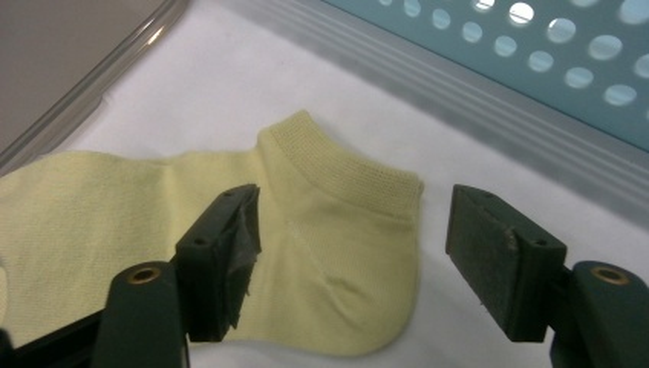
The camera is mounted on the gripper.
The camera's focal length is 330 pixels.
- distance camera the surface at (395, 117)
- Somewhere near 15.7 cm.
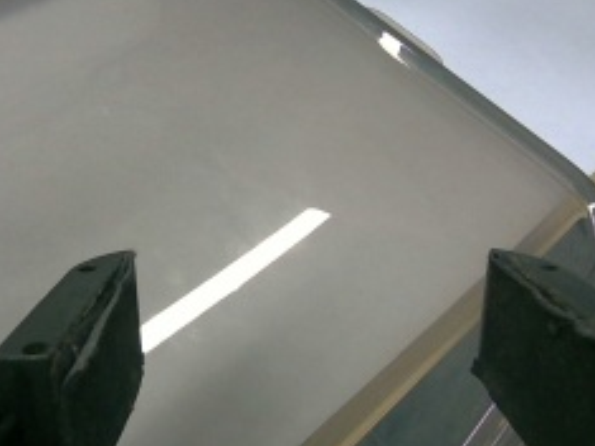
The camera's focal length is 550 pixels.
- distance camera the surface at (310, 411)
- Somewhere near 13.9 cm.
